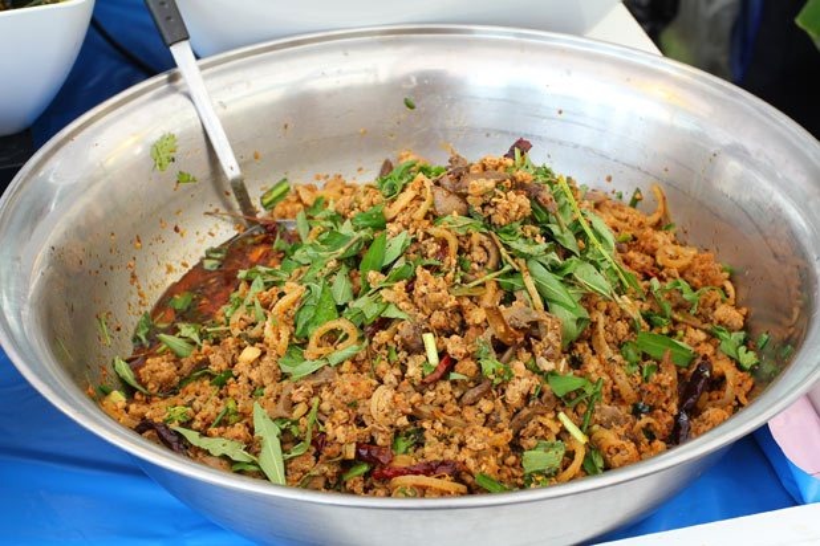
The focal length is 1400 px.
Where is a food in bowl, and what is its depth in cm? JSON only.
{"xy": [441, 335], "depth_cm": 80.3}
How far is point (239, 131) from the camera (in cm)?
99.0
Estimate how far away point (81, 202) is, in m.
0.882
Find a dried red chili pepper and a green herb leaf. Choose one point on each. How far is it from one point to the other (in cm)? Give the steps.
Dried red chili pepper: pixel (690, 400), depth ~ 82.6 cm
Green herb leaf: pixel (268, 445), depth ~ 77.8 cm
Gap across the image ~ 24.6 cm
Depth gap = 82.6 - 77.8 = 4.8 cm
Straight-line distance = sqrt(gap across the image**2 + depth gap**2) = sqrt(24.6**2 + 4.8**2) = 25.1 cm
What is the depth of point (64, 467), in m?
0.835
